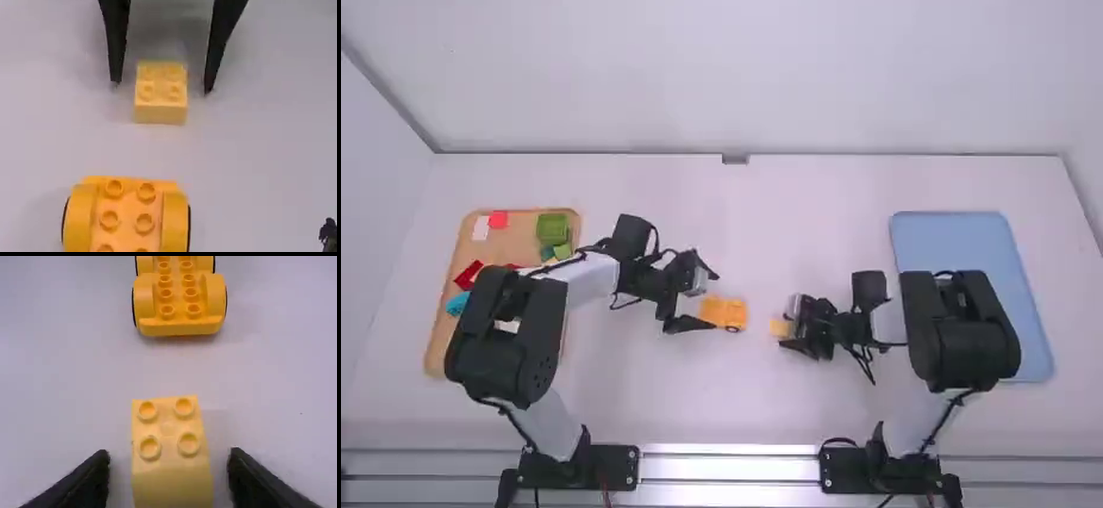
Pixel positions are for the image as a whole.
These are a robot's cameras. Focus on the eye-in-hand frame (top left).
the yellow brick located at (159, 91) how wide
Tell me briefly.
3.2 centimetres

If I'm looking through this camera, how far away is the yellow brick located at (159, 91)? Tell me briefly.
The yellow brick located at (159, 91) sits about 22.7 centimetres away.

